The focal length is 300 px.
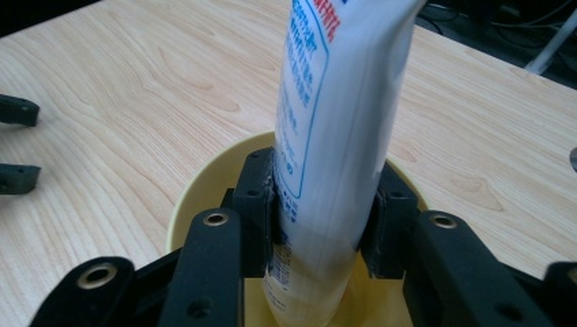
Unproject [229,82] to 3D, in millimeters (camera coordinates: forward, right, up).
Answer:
(291, -58, 79)

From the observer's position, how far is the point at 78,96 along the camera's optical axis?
28.4 cm

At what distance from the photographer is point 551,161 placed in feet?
0.76

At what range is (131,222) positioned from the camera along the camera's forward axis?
20.6 cm

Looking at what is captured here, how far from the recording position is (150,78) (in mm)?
296

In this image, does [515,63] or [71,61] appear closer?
[71,61]

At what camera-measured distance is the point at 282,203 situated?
3.04 inches

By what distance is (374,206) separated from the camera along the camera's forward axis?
80 mm

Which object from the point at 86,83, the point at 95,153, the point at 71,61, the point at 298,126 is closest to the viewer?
the point at 298,126

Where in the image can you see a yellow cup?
(198,191)

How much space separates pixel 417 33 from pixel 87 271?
37.5 cm

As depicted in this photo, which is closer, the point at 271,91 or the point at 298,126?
the point at 298,126

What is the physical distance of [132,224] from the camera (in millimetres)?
205

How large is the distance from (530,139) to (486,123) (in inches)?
1.35

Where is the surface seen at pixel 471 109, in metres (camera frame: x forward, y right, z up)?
(0.265, 0.165, 0.048)

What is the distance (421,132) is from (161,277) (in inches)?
9.30

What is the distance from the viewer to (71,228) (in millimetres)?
204

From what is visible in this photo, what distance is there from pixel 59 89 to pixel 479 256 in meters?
0.36
